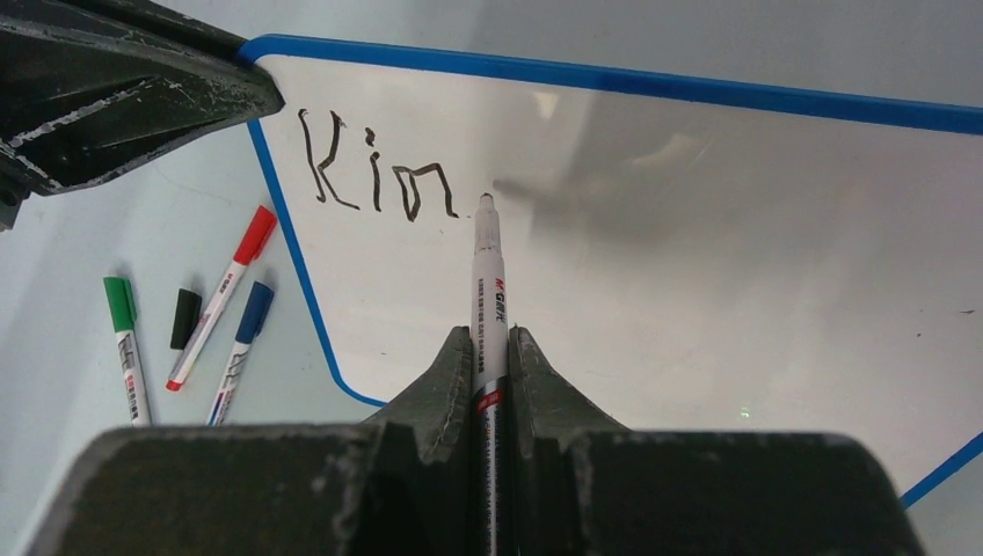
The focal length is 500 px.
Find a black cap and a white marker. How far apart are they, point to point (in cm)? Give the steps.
Black cap: at (189, 300), depth ≈ 34.7 cm
White marker: at (489, 321), depth ≈ 13.5 cm
Gap across the image ≈ 21.3 cm
Depth gap = 34.7 - 13.5 = 21.2 cm
Distance = √(gap across the image² + depth gap²) = √(21.3² + 21.2²) = 30.1 cm
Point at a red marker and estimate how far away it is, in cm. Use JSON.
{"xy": [264, 225], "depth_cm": 34.6}
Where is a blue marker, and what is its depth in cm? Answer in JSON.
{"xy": [261, 295], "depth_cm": 33.9}
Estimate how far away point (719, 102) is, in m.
0.14
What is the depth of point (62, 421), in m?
0.36
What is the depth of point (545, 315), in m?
0.22
